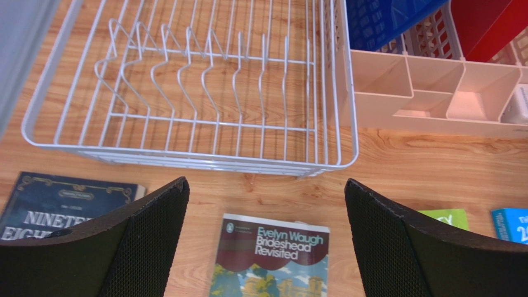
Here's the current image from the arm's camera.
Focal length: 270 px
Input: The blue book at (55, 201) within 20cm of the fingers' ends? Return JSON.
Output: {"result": false}
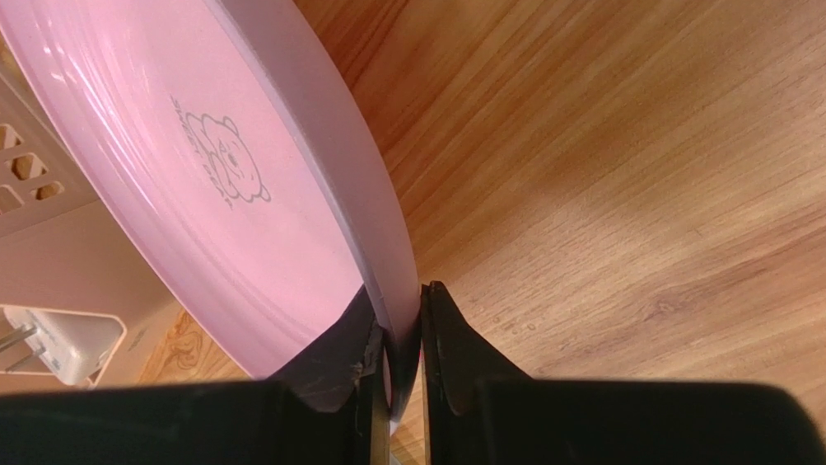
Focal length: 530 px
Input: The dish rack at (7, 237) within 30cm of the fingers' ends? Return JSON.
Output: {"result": true}
